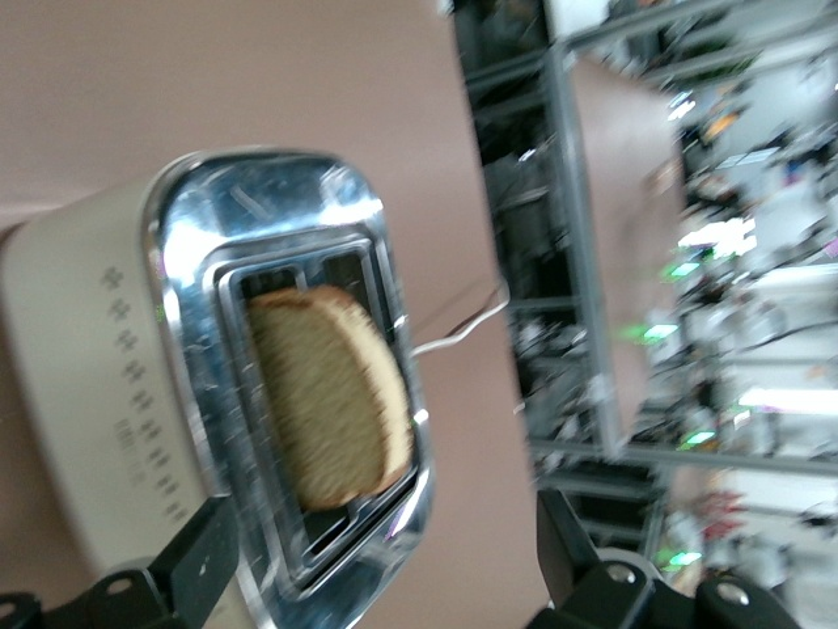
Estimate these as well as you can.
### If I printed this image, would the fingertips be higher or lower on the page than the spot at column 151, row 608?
The fingertips are higher in the image.

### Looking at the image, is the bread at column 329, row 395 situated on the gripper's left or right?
left

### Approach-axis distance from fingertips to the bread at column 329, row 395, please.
Looks like 0.069 m.

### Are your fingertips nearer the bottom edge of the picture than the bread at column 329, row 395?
Yes.

